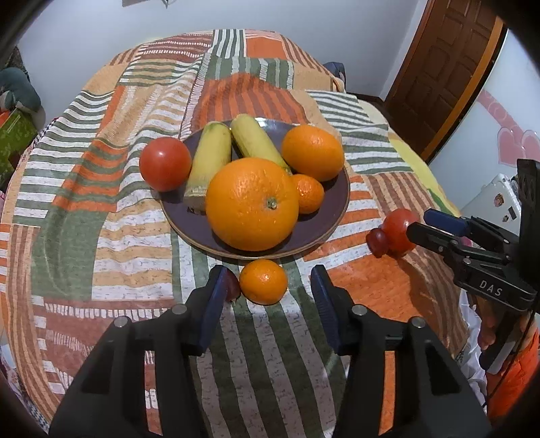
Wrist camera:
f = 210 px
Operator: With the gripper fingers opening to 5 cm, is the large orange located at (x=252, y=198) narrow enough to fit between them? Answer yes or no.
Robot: no
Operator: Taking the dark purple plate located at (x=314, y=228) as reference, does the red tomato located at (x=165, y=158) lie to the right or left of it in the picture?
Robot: left
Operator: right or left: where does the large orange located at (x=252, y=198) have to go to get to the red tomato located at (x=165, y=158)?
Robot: left
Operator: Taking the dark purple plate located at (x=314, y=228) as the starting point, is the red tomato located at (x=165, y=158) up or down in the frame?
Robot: up
